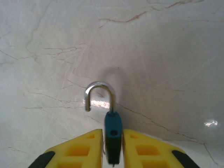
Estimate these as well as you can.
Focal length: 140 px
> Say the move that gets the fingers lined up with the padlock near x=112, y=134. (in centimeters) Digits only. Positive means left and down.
0.0, -0.8
